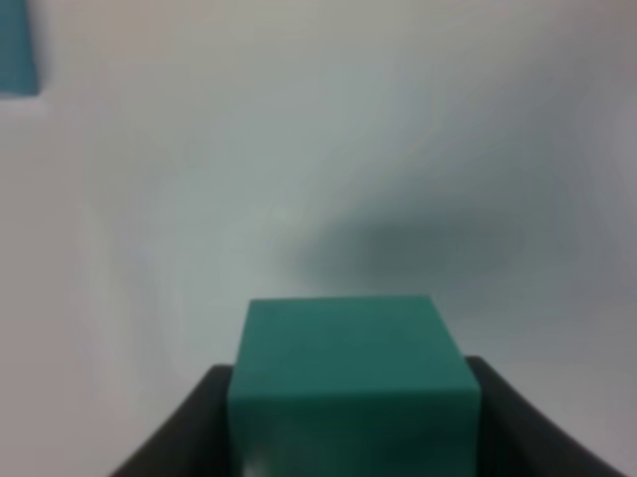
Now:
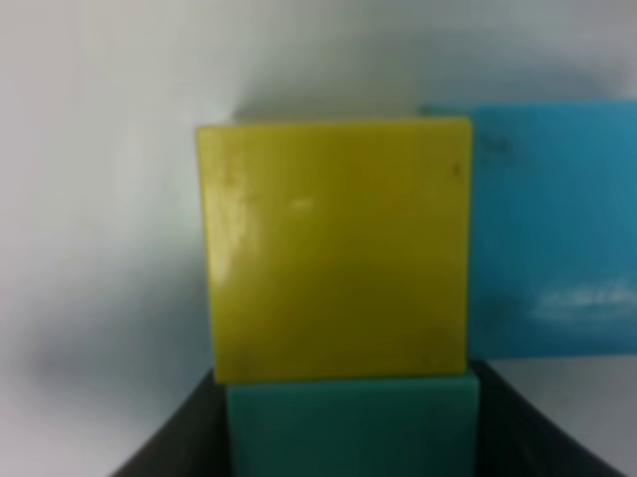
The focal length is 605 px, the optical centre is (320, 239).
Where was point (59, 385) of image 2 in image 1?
out of view
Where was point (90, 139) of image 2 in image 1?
out of view
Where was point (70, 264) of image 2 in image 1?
out of view
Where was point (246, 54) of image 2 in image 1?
out of view
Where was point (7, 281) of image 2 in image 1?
out of view
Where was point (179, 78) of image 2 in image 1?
out of view
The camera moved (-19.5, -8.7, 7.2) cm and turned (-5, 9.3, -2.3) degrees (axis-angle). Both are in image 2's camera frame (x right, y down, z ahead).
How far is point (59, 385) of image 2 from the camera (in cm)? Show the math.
Same point in image 1: out of view, so can't triangulate
Depth by eye ≈ 13.3 cm
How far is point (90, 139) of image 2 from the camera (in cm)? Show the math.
Same point in image 1: out of view, so can't triangulate
Depth by eye ≈ 12.4 cm
